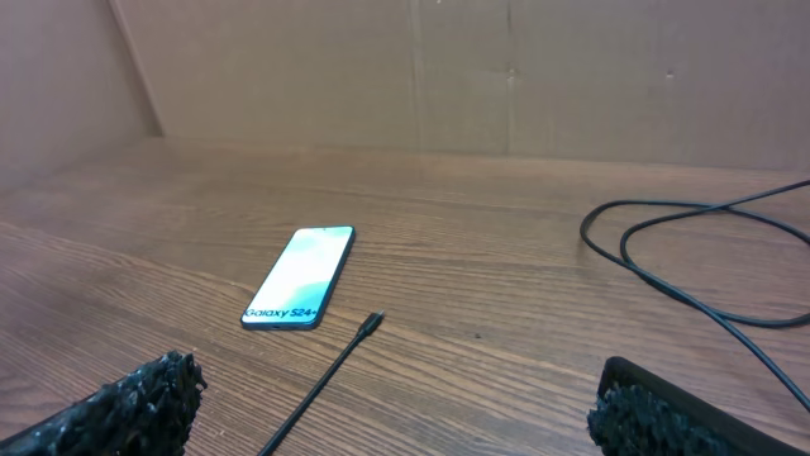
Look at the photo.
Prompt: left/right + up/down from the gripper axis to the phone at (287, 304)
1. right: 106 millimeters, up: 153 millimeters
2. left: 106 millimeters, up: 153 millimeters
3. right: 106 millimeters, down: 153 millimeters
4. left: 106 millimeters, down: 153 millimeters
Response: 4. left: 106 millimeters, down: 153 millimeters

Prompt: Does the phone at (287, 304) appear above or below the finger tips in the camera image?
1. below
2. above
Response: 2. above

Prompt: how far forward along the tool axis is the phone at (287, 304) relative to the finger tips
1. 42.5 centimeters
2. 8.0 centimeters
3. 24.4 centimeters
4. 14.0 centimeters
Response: 3. 24.4 centimeters

